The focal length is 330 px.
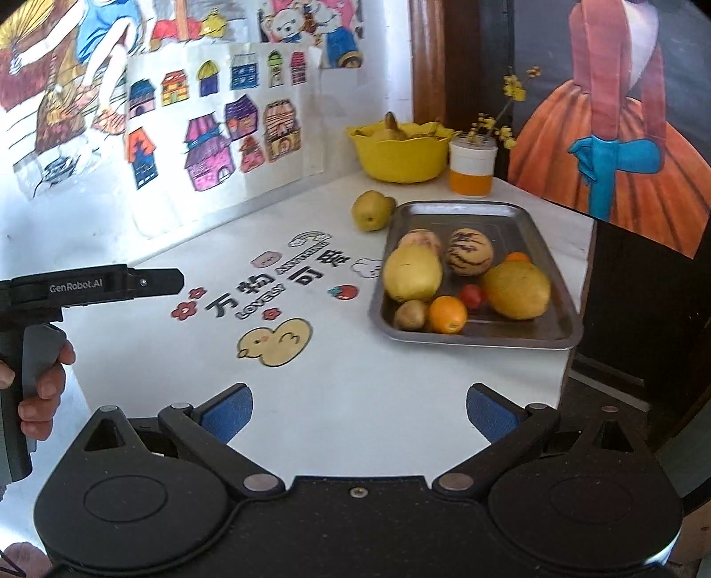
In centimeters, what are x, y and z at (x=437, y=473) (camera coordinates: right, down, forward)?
(5.0, 10.7, 19.0)

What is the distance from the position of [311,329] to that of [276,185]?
331mm

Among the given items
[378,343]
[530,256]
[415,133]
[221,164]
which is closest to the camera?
[378,343]

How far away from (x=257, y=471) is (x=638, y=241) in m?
0.959

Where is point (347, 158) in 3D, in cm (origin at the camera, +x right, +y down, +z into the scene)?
(-2.4, -30.2, 63.2)

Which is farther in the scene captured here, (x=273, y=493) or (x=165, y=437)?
(x=165, y=437)

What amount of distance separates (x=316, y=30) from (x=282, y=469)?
639 millimetres

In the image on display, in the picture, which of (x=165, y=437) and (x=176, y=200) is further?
(x=176, y=200)

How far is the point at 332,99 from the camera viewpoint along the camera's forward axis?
0.541 metres

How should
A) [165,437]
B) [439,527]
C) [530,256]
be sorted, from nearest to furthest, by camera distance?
[439,527] → [165,437] → [530,256]

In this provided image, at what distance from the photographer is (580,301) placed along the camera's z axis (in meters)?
0.308

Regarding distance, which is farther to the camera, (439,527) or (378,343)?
(378,343)

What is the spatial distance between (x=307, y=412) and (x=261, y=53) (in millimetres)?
501

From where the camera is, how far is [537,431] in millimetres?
70

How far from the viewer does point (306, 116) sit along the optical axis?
0.509 metres

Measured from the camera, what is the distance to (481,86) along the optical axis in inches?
26.72

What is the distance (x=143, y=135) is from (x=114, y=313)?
22.7cm

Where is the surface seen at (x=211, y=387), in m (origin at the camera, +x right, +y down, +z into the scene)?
(-0.123, 0.067, 0.252)

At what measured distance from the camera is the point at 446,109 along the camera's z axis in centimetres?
60.4

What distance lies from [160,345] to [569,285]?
448 millimetres

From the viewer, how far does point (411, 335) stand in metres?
0.270

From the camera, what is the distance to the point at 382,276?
342mm

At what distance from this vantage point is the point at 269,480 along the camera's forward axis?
5.4 centimetres
